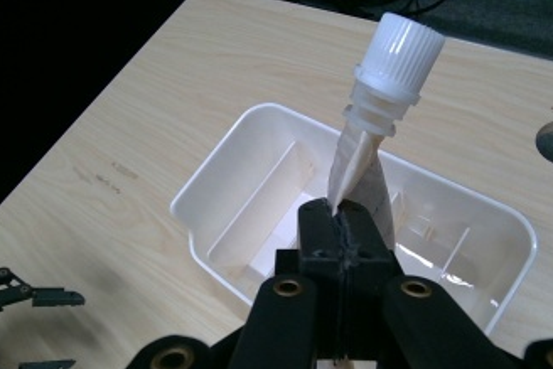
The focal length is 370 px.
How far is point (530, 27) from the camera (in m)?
1.116
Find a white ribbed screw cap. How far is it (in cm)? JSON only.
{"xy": [405, 44], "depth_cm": 8.4}
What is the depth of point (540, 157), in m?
0.319
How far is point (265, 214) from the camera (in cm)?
33.2
